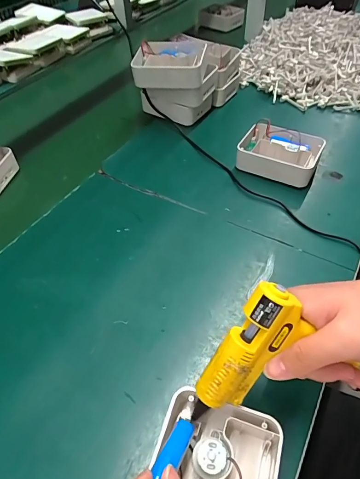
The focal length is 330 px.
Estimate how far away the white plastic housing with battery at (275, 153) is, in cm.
57.2
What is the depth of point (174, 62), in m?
0.596
